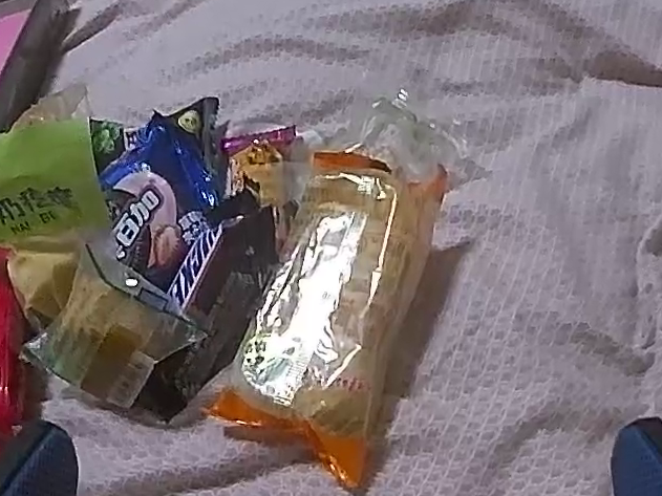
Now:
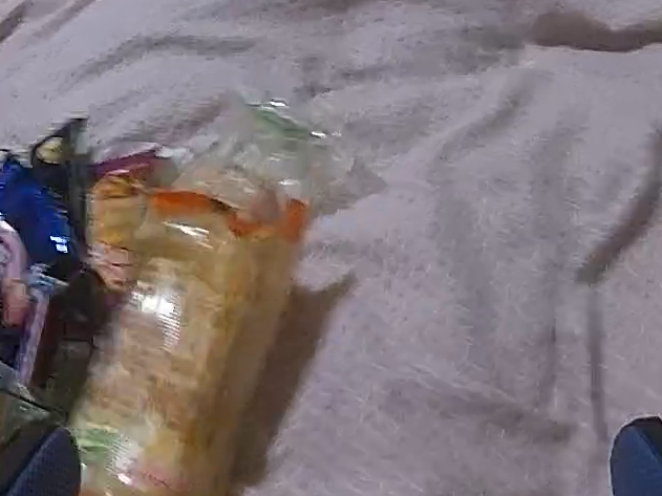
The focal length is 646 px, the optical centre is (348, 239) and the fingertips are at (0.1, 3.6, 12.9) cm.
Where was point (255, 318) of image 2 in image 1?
[414, 256]
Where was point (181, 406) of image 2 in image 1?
[359, 317]
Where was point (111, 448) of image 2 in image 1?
[286, 356]
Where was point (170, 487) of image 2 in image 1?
[350, 386]
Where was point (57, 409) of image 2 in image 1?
[219, 332]
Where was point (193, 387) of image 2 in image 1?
[371, 301]
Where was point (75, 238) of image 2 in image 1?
[217, 195]
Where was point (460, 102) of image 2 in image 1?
[544, 114]
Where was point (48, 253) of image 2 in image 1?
[198, 203]
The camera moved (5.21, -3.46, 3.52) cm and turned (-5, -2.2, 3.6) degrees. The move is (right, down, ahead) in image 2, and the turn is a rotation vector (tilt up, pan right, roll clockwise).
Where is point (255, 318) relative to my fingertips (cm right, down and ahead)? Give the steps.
Match in image 1: (414, 256)
Lens distortion: small
Corrected for the turn = (414, 256) rotated by (5, 2.2, -3.6) degrees = (438, 195)
Disparity in x = 438 - 255 = 183 px
Pixels from centre = 438 - 348 = 90 px
Depth = (focal length * move right - pixels from centre * move ahead) / disparity = (646 * 5.21 - 90 * 3.52) / 183 = (3365.66 - 316.8) / 183 = 3048.86 / 183 = 16.7 cm
Right of the camera = (x - centre x) * depth / focal length = (255 - 348) * 16.7 / 646 = -2.4 cm
Down from the camera = (y - centre y) * depth / focal length = (318 - 239) * 16.7 / 646 = 2.0 cm
From the fingertips = (right, down, depth) - fingertips = (-2.4, 2.0, 16.7) - (0.1, 3.6, 12.9) = (-2.5, -1.6, 3.8) cm
Between the fingers? no
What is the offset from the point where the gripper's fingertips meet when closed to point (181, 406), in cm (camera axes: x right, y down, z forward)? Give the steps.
Match in image 1: (359, 317)
Lens distortion: small
Corrected for the turn = (359, 317) rotated by (5, 2.2, -3.6) degrees = (387, 259)
Disparity in x = 387 - 181 = 206 px
Pixels from centre = 387 - 348 = 39 px
Depth = (focal length * move right - pixels from centre * move ahead) / disparity = (646 * 5.21 - 39 * 3.52) / 206 = (3365.66 - 137.28) / 206 = 3228.38 / 206 = 15.7 cm
Right of the camera ~ -4.3 cm
Down from the camera ~ 4.3 cm
From the fingertips = (right, down, depth) - fingertips = (-4.3, 4.3, 15.7) - (0.1, 3.6, 12.9) = (-4.4, 0.7, 2.8) cm
Between the fingers? no
